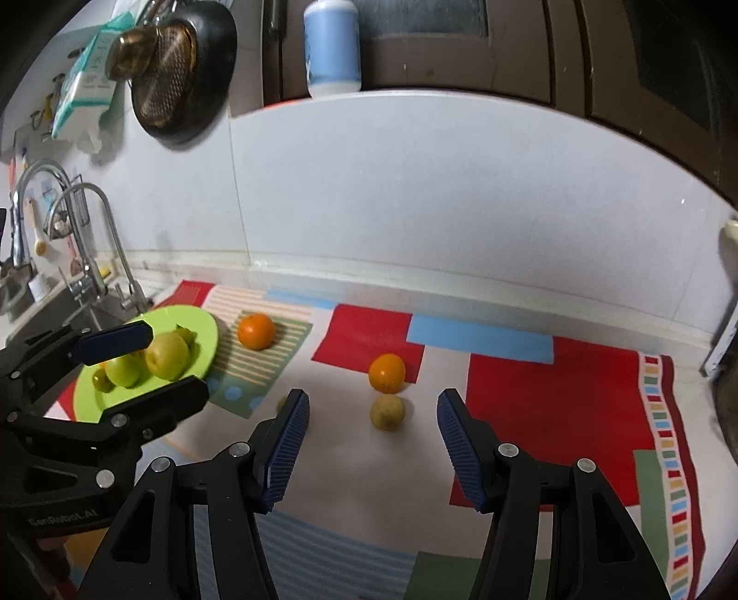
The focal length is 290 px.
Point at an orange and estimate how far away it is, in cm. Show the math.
Pixel: (257, 330)
Edges: (256, 313), (256, 350)
Span in the image = 350 - 313 = 37 px
True span ≈ 3.8 cm
Depth = focal length × true span / span in the image = 290 × 3.8 / 37 = 29.8 cm
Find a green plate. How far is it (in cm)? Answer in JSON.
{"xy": [185, 315], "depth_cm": 31.4}
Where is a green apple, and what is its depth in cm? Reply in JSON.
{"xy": [167, 355], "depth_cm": 22.1}
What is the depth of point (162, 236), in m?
0.399
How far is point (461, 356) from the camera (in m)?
0.268
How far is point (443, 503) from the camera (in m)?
0.158
